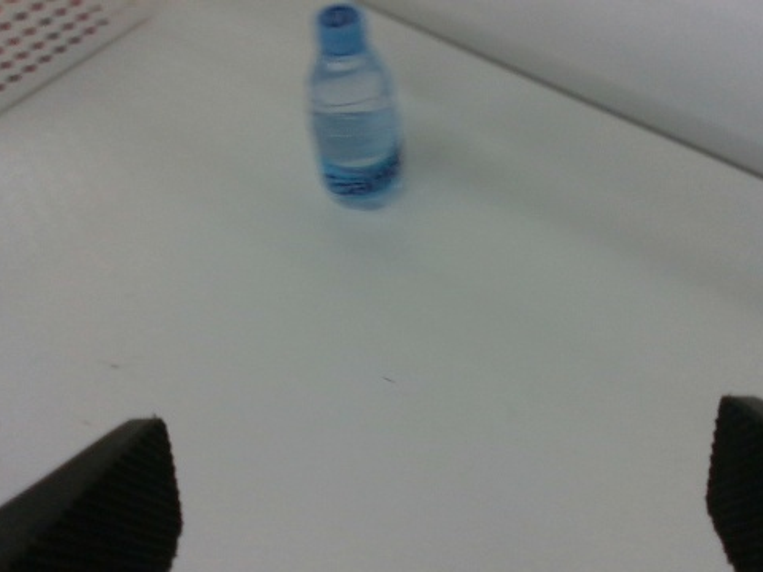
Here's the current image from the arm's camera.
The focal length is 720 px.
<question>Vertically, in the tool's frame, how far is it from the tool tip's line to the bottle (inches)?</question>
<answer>0.5 inches up</answer>
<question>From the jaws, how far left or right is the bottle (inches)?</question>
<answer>1.9 inches to the left</answer>
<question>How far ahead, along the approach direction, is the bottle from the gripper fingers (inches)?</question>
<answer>15.9 inches</answer>
